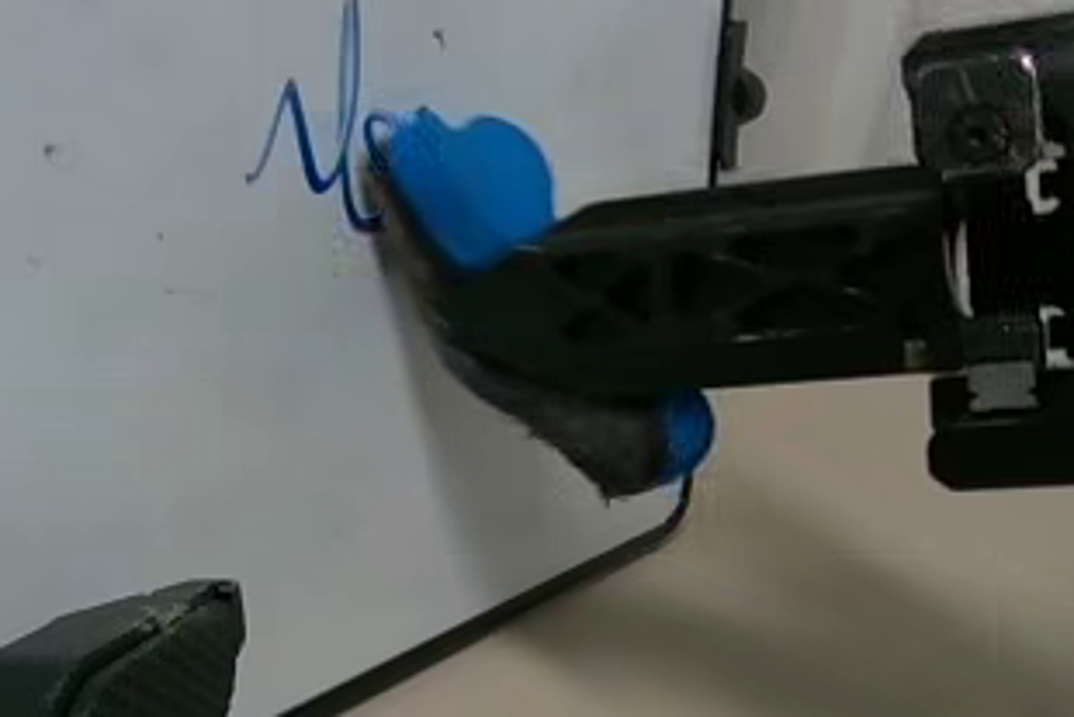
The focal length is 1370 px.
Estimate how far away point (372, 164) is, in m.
0.193
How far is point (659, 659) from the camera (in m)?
0.257
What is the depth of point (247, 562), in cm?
19.4
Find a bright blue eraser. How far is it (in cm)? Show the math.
Location: (472, 185)
Opposite edges: (425, 112), (520, 244)
Apparent span = √((520 − 425)² + (244 − 112)²) = 163 px
True span ≈ 2.4 cm
Depth = focal length × true span / apparent span = 1370 × 2.4 / 163 = 20.2 cm
